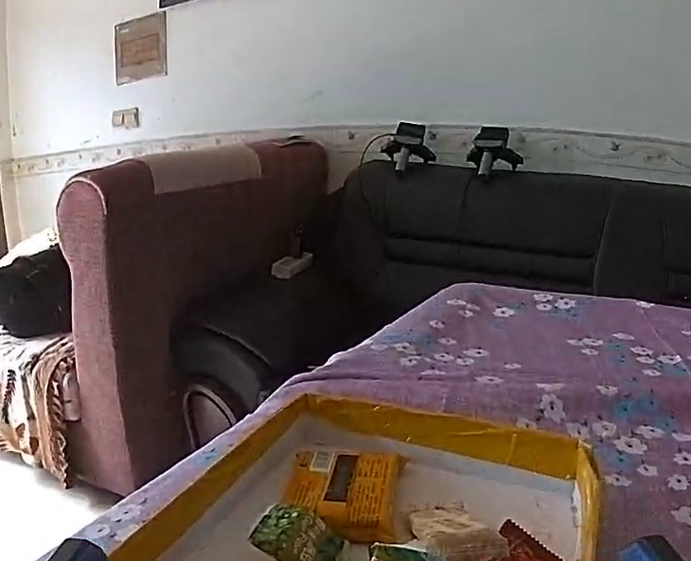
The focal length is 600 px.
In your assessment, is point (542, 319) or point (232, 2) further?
point (232, 2)

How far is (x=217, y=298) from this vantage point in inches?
62.07

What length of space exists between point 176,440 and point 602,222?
1.292m

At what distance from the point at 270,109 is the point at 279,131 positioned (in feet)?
0.295

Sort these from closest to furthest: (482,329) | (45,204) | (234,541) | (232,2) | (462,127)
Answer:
(234,541) < (482,329) < (462,127) < (232,2) < (45,204)

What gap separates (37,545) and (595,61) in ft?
6.841

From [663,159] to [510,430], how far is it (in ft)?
5.037

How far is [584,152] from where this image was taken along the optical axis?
1.706 metres

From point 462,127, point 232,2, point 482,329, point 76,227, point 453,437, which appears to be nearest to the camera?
point 453,437

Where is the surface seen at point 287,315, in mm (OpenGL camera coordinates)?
(-148, -88, -1531)

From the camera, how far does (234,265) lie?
1659 mm

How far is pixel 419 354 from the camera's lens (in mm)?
614

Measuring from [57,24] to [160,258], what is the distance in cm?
195.1

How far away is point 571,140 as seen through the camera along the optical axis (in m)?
1.715

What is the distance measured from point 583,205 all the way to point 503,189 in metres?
0.229

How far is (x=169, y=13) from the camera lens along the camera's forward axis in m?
2.254

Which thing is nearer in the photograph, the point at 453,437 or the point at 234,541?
the point at 234,541

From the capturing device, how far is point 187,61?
2271 millimetres

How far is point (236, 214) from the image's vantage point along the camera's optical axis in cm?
163.9

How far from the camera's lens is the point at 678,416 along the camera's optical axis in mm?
463

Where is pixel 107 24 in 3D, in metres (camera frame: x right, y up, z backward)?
(-1.066, 1.189, -2.419)

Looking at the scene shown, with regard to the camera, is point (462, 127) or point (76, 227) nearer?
point (76, 227)

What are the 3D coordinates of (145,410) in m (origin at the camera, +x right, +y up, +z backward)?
(-0.513, -0.321, -1.458)
